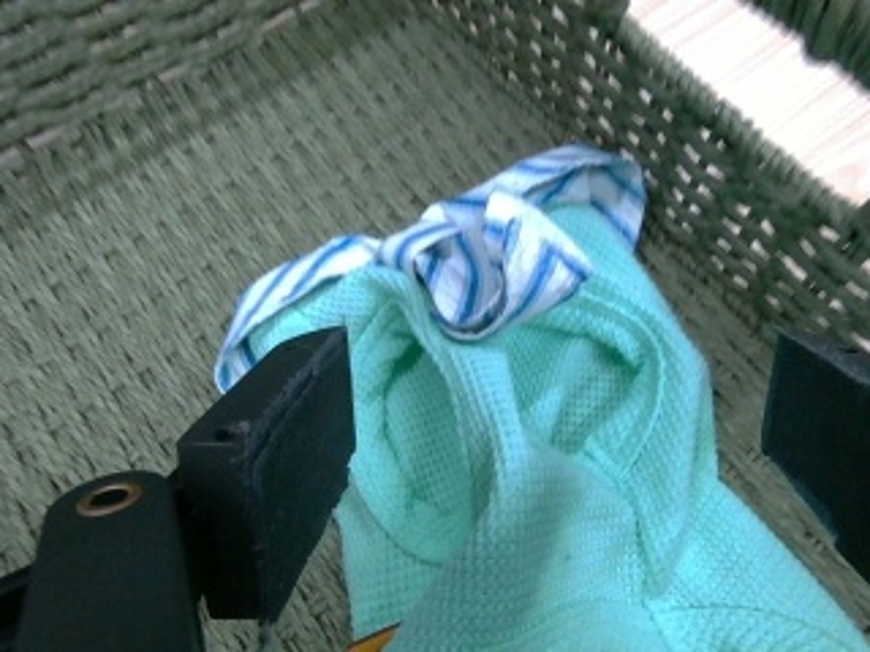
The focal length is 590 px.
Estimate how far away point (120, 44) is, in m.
0.227
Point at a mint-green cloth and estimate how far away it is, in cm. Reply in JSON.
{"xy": [545, 476], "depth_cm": 14.9}
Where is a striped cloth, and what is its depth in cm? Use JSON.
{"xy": [504, 251], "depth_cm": 15.3}
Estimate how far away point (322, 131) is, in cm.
23.8
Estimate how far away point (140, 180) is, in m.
0.232
